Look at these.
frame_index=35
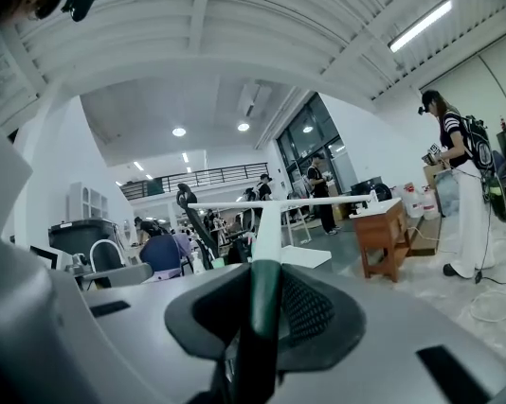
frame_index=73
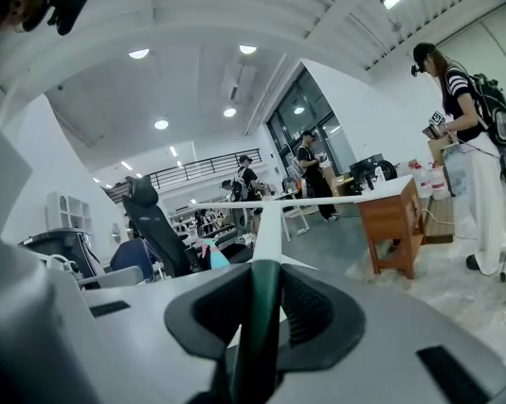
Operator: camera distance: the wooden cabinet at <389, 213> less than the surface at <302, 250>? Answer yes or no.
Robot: yes
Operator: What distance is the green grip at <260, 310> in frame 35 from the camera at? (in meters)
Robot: 0.08 m from the camera.
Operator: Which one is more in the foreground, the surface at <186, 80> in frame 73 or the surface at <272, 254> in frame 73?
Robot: That would be the surface at <272, 254> in frame 73.
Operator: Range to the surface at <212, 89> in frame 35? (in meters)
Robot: About 4.30 m from the camera.
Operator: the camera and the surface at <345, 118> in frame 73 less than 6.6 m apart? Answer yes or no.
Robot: yes
